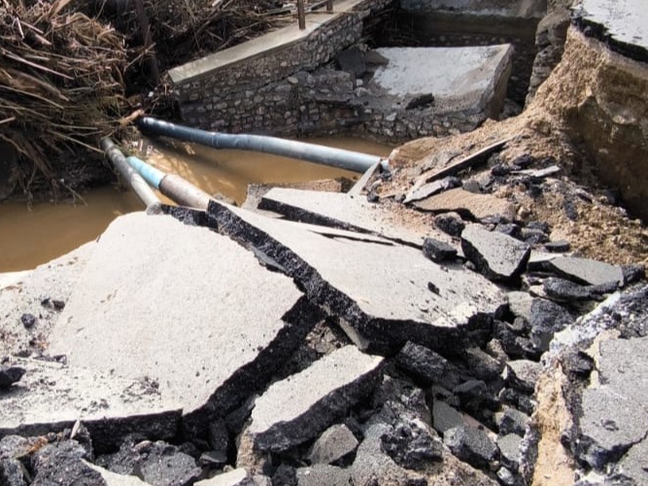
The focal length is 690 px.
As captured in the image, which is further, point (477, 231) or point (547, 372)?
point (477, 231)

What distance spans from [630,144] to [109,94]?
6.32 meters

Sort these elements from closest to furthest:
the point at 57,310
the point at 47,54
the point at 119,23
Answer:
the point at 57,310 → the point at 47,54 → the point at 119,23

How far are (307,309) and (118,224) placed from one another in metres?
1.99

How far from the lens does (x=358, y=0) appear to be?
1249 centimetres

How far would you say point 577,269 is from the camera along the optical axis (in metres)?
4.11

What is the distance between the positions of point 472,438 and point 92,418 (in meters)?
1.49

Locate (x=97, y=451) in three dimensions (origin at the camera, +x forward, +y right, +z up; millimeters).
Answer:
(2556, -883, -808)

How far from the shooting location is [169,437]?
2.73 meters

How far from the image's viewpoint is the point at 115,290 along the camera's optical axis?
385 cm

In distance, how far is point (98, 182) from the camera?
29.0 ft

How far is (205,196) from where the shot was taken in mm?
6902

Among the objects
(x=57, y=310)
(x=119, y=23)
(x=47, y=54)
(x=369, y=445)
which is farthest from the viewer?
(x=119, y=23)

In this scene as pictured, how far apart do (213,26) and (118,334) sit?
29.4ft

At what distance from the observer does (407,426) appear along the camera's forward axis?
110 inches

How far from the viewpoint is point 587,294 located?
12.8 feet

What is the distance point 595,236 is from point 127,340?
128 inches

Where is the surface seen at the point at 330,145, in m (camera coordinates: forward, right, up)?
(10.67, 0.02, 1.50)

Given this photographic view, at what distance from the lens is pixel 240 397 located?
2.93 meters

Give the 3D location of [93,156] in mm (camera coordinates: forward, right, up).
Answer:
(8821, -3124, 1163)

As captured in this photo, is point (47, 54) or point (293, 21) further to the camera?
point (293, 21)

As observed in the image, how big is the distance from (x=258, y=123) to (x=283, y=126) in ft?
1.28

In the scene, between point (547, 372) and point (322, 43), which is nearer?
point (547, 372)
